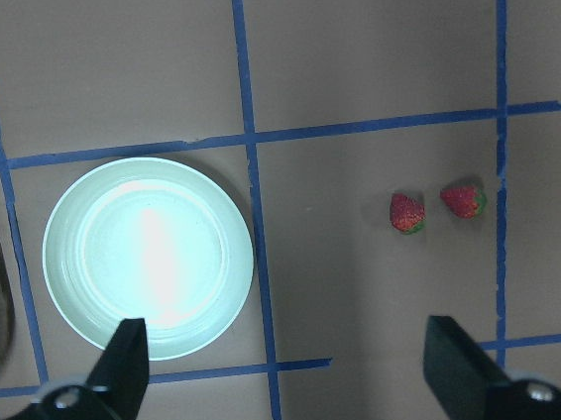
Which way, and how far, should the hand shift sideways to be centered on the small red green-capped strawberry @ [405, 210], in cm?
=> right: 12.5 centimeters
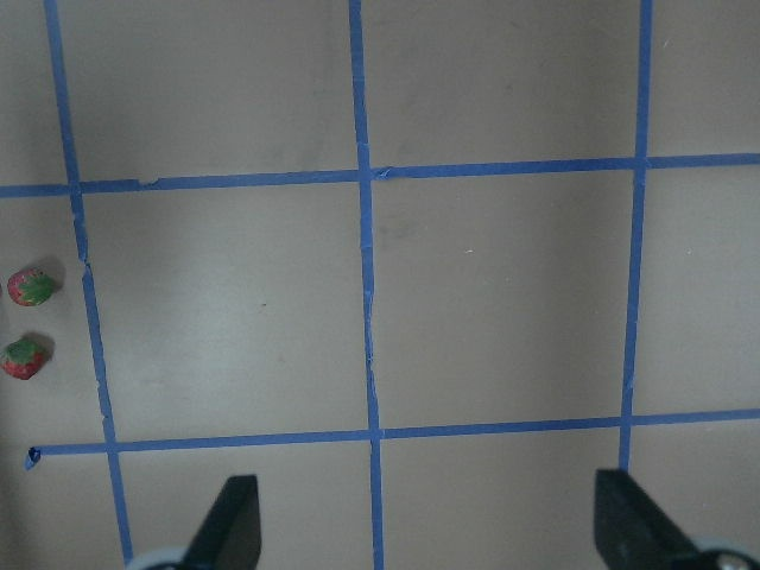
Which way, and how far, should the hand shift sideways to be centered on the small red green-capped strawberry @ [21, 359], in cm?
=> left: 32.4 centimeters
